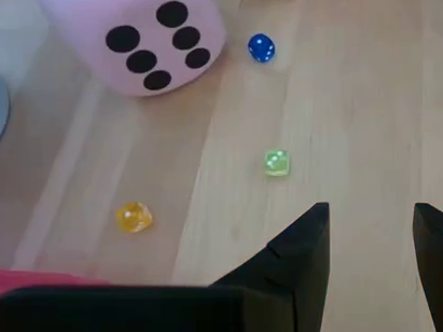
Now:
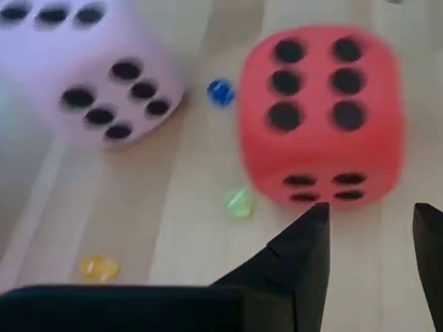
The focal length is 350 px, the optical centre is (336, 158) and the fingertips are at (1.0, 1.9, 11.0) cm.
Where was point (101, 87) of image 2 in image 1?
[145, 31]
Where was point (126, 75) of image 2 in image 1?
[170, 22]
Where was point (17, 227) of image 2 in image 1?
[53, 172]
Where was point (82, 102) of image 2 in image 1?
[125, 46]
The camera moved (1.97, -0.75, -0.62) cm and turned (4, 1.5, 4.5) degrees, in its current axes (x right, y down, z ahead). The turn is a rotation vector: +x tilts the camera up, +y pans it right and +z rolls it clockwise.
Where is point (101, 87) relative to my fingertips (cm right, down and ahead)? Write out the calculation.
Same point in image 1: (145, 31)
Lens distortion: small
With the camera's turn undone = (145, 31) rotated by (-4, -1.5, -4.5) degrees = (129, 72)
Parallax in x = 129 - 101 = 28 px
Pixels from centre = 129 - 336 = -207 px
Depth = (focal length * move right - pixels from centre * move ahead) / parallax = (350 * 1.97 - (-207) * (-0.62)) / 28 = (689.5 - 128.34) / 28 = 561.16 / 28 = 20.0 cm
Right of the camera = (x - centre x) * depth / focal length = (101 - 336) * 20.0 / 350 = -13.4 cm
Down from the camera = (y - centre y) * depth / focal length = (87 - 158) * 20.0 / 350 = -4.1 cm
From the fingertips = (right, down, depth) - fingertips = (-13.4, -4.1, 20.0) - (1.0, 1.9, 11.0) = (-14.4, -6.0, 9.0) cm
Between the fingers? no
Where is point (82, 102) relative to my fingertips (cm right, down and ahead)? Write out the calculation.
Same point in image 1: (125, 46)
Lens distortion: small
With the camera's turn undone = (125, 46) rotated by (-4, -1.5, -4.5) degrees = (109, 88)
Parallax in x = 109 - 82 = 27 px
Pixels from centre = 109 - 336 = -227 px
Depth = (focal length * move right - pixels from centre * move ahead) / parallax = (350 * 1.97 - (-227) * (-0.62)) / 27 = (689.5 - 140.74) / 27 = 548.76 / 27 = 20.3 cm
Right of the camera ~ -14.9 cm
Down from the camera ~ -3.2 cm
From the fingertips = (right, down, depth) - fingertips = (-14.9, -3.2, 20.3) - (1.0, 1.9, 11.0) = (-15.9, -5.1, 9.3) cm
Between the fingers? no
